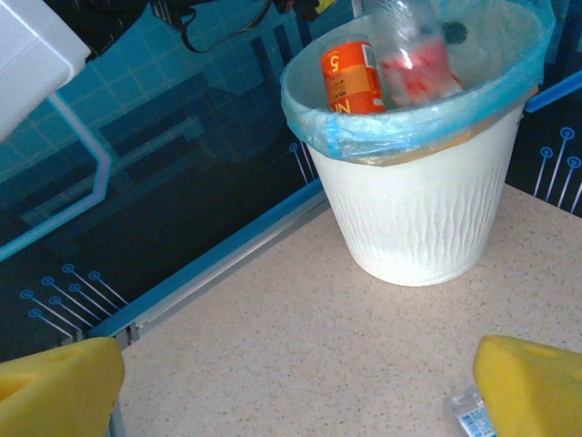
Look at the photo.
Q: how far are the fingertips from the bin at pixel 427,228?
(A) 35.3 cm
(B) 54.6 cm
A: (A)
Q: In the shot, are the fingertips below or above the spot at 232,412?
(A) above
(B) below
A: (A)
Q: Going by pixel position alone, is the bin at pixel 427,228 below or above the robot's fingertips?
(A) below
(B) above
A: (B)
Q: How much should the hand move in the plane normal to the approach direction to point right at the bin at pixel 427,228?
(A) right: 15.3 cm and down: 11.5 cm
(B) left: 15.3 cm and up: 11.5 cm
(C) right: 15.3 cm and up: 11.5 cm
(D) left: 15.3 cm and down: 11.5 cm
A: (A)
